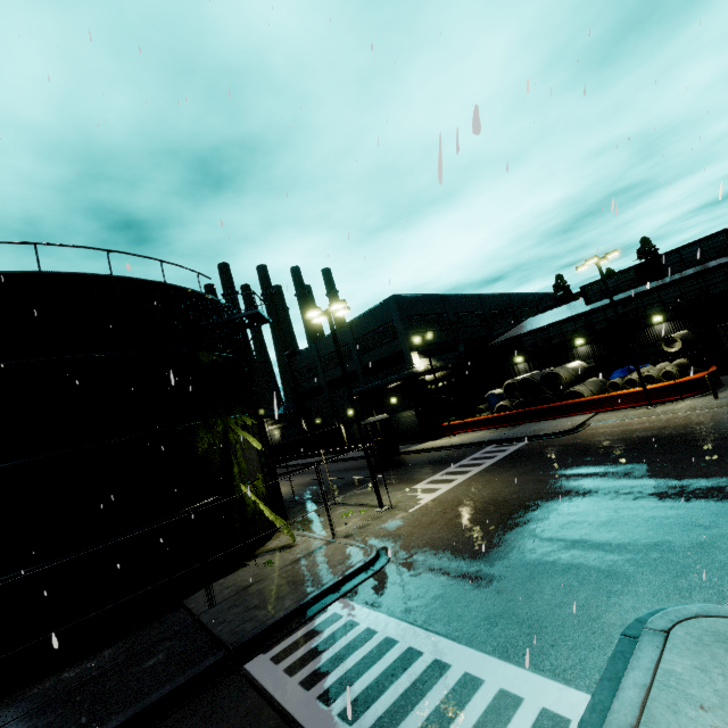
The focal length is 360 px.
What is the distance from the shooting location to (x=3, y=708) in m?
9.21

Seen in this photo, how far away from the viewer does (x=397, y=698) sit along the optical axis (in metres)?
6.22

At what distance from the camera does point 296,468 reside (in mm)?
46531

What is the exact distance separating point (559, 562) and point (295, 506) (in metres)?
17.5

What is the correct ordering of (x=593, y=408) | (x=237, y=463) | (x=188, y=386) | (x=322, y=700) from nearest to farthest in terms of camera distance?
(x=322, y=700) → (x=188, y=386) → (x=237, y=463) → (x=593, y=408)

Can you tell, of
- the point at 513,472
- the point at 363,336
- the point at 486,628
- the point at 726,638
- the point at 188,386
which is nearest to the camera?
the point at 726,638

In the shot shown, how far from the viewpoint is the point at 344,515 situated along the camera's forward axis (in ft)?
57.4

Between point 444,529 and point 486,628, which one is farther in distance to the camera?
point 444,529

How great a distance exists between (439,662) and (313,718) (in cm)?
241

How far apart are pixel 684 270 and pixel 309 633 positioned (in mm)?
37345

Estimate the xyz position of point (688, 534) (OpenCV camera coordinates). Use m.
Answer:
(7.67, 4.01, 8.59)

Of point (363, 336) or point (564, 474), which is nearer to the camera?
point (564, 474)

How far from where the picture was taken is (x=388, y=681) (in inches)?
262

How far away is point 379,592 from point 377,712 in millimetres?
3911

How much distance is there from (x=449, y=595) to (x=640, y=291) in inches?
1230

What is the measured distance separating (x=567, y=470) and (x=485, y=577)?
28.4ft

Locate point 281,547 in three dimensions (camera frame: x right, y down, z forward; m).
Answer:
(-3.46, 7.70, 15.27)

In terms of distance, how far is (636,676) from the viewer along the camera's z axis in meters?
5.09

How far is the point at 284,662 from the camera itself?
26.4 ft

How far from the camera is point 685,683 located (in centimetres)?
483

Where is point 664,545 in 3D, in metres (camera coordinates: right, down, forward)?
(6.95, 4.19, 8.41)

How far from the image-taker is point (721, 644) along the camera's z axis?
5.24 meters

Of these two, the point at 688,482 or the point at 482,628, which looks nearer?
the point at 482,628
